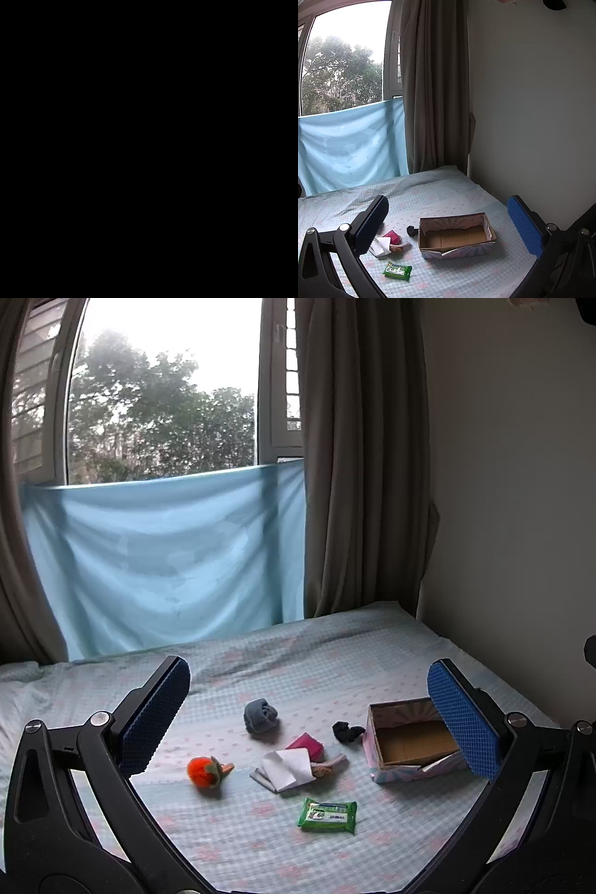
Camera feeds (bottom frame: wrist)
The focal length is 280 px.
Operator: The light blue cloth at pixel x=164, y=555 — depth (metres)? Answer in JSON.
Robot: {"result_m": 1.046}
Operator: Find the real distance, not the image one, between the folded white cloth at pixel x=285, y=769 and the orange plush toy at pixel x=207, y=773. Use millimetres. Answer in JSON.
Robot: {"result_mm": 181}
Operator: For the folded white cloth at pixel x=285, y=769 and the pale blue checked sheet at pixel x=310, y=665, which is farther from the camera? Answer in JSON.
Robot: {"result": "pale blue checked sheet"}
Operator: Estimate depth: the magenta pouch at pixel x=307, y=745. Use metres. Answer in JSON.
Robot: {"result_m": 0.632}
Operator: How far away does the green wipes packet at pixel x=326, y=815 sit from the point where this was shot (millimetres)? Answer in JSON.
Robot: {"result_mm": 466}
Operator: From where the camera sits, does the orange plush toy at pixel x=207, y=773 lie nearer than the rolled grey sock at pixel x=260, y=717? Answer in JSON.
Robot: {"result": true}
